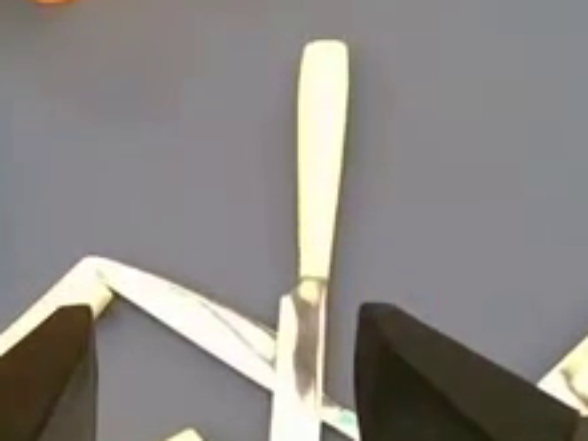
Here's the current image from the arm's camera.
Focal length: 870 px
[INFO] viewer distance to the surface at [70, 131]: 0.362 m
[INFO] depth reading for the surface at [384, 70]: 0.368 m
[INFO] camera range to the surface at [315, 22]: 0.385 m
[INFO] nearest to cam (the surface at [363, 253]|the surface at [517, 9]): the surface at [363, 253]
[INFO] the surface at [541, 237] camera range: 0.324 m
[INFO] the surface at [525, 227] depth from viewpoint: 0.326 m
